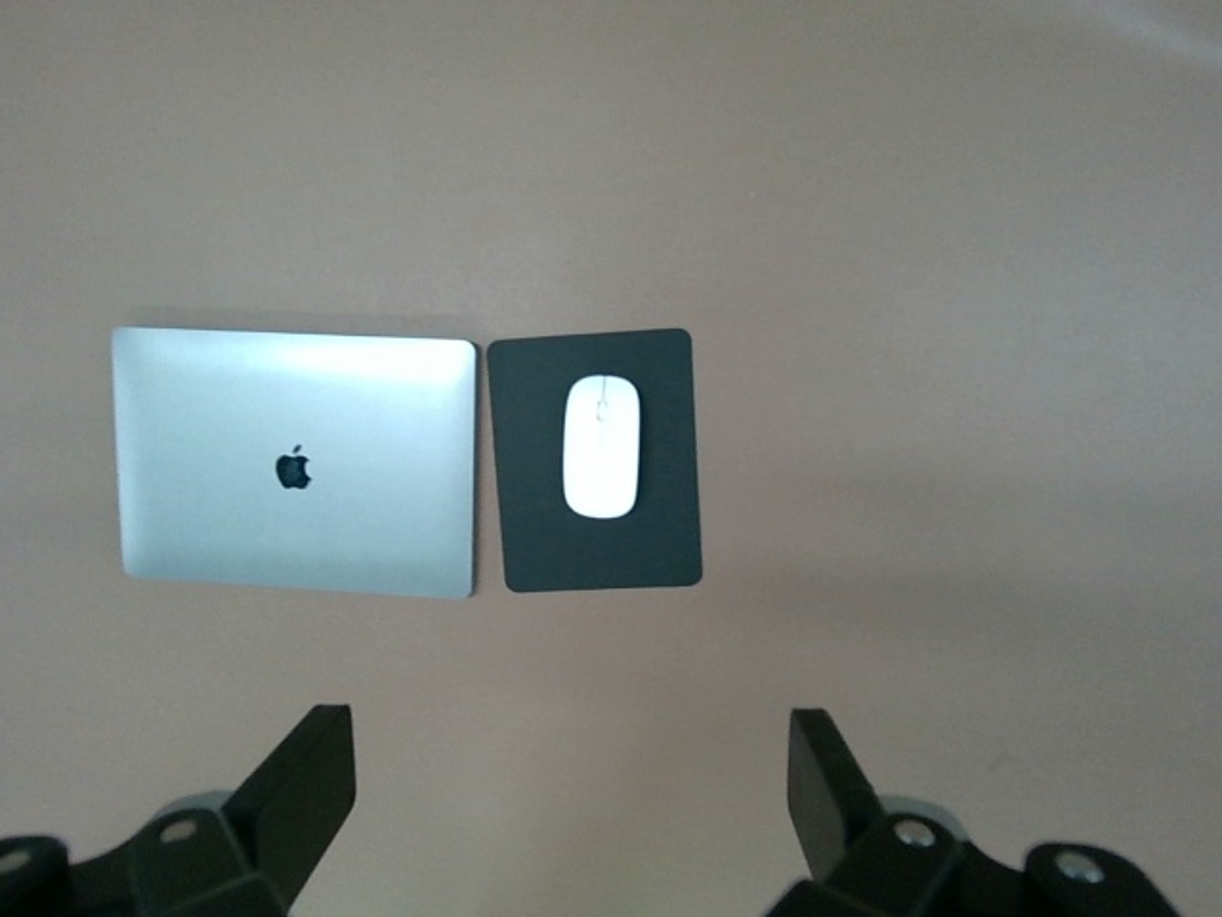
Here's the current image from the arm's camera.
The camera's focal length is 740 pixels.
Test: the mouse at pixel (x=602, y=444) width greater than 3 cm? yes
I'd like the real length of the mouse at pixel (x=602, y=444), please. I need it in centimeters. 11.2 cm
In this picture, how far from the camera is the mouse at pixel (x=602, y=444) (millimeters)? 576 mm
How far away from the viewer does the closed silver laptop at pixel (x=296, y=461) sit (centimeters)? 60.3 cm
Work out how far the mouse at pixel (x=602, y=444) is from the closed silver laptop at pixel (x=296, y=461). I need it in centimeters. 25.2 cm
